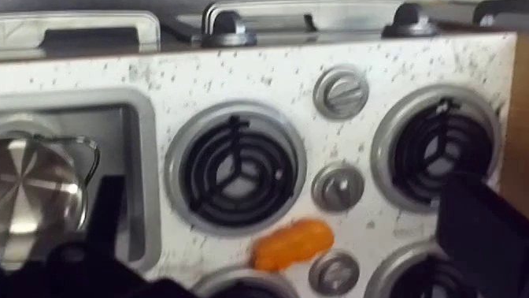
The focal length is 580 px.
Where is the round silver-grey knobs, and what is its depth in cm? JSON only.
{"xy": [334, 273], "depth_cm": 58.1}
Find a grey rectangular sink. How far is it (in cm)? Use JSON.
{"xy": [148, 175], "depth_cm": 52.6}
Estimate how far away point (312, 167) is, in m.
0.555
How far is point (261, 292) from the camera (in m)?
0.565
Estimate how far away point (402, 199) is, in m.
0.572
